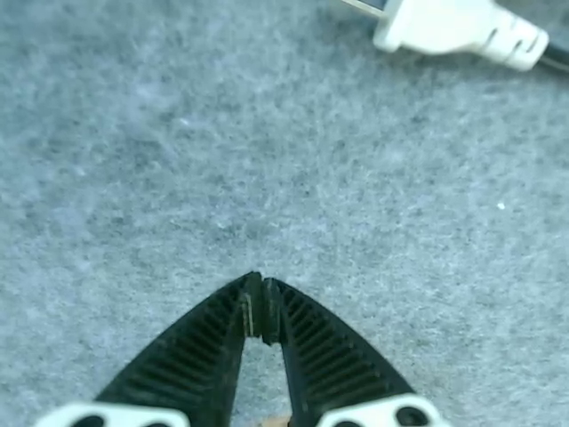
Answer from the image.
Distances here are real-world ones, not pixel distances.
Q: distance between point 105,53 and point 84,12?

Just about 10 millimetres.

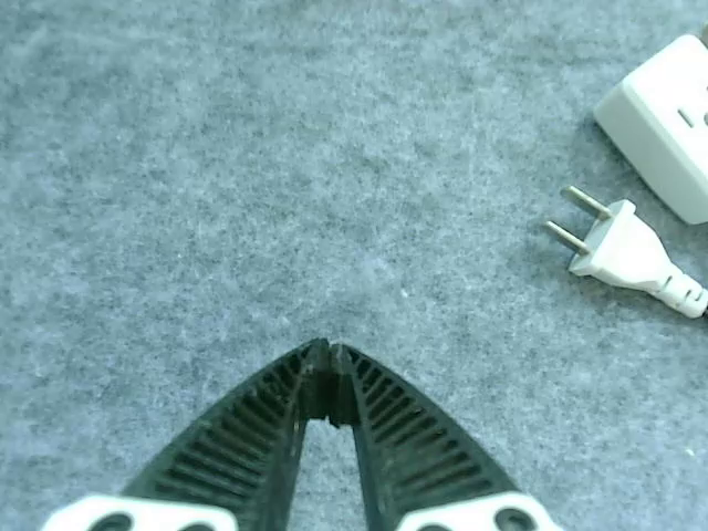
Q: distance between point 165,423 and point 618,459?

Just about 129 millimetres.

